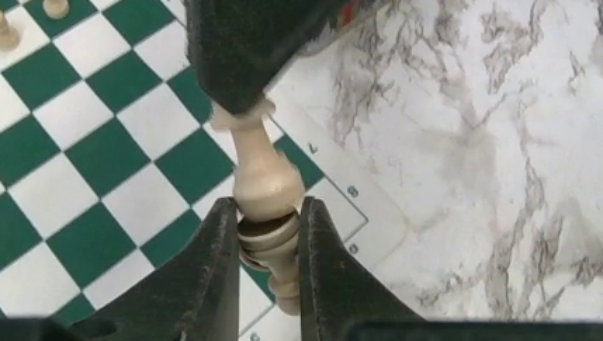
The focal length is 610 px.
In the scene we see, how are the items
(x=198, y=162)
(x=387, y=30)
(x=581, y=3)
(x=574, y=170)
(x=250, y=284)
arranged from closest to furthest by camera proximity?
(x=250, y=284)
(x=198, y=162)
(x=574, y=170)
(x=387, y=30)
(x=581, y=3)

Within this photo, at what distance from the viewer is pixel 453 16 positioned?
428 millimetres

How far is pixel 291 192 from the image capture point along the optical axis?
140 millimetres

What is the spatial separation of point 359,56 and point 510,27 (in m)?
0.116

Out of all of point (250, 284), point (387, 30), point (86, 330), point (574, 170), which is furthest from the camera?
point (387, 30)

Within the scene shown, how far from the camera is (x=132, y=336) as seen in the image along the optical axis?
2.74 inches

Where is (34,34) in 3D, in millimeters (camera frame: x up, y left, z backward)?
(89, 173, -390)

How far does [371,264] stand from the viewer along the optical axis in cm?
35.4

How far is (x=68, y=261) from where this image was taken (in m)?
0.338

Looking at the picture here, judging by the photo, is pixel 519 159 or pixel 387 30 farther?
pixel 387 30

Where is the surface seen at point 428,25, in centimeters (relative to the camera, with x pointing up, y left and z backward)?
(10.2, -8.9, -42.2)

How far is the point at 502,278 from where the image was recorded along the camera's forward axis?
359 millimetres

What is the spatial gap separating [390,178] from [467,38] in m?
0.125

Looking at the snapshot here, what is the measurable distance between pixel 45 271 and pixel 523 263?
27.2 cm

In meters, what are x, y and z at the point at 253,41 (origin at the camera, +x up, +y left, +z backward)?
(0.026, 0.010, -0.123)

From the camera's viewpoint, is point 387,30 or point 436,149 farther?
point 387,30

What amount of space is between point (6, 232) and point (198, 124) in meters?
0.124

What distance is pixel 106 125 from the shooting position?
0.370 meters

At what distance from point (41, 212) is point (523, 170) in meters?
0.292

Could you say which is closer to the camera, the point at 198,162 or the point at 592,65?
the point at 198,162

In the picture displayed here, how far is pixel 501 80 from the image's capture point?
1.348 feet

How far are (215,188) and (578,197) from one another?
0.226 m

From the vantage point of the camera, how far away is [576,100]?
1.348ft
